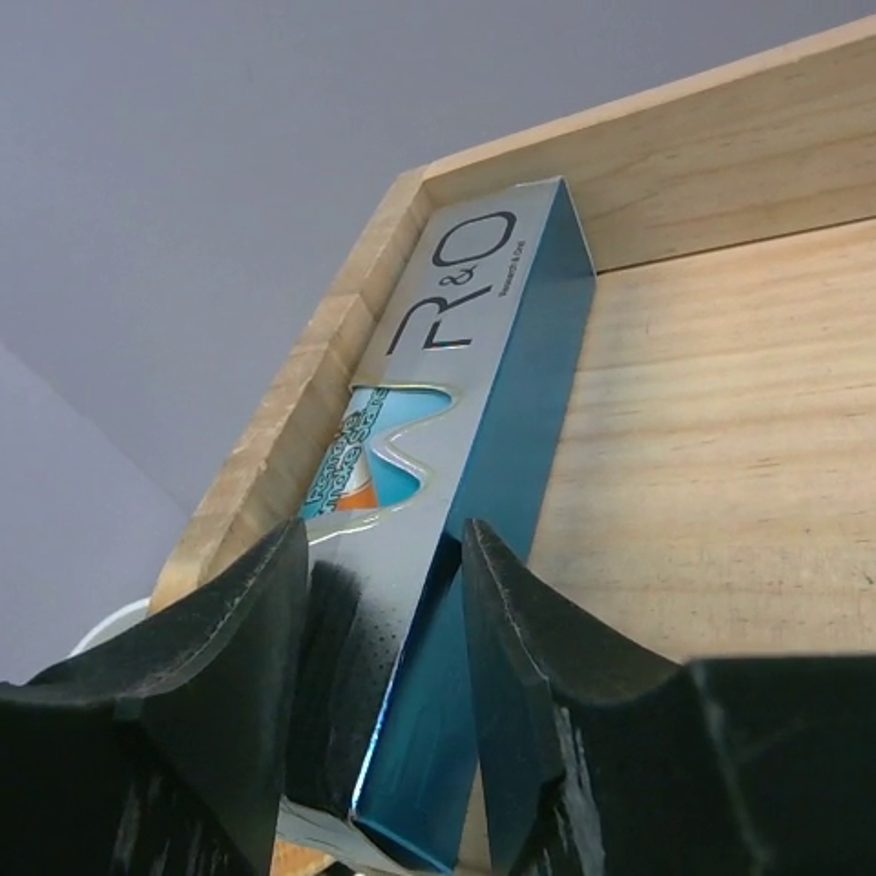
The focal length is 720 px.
Q: Along the approach vector, what's the offset from the TCP to the carton at x=453, y=329? Measure in millimetres. A rough figure will do.
A: 65 mm
Q: Sideways distance, fingertips to the carton at x=453, y=329? Measure in millimetres. A rough figure will do.
A: right: 18 mm
